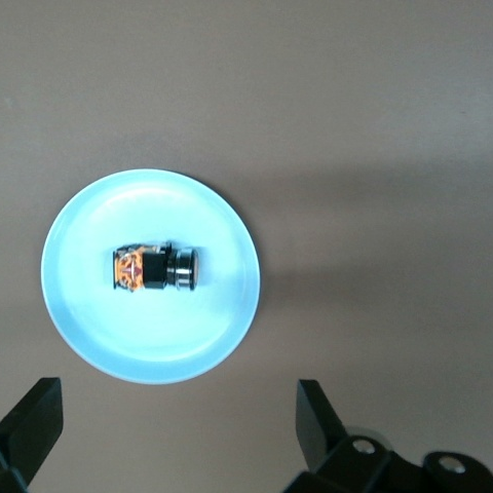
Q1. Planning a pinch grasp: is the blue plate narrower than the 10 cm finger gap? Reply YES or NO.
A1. NO.

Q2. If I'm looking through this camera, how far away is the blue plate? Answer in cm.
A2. Its depth is about 35.7 cm.

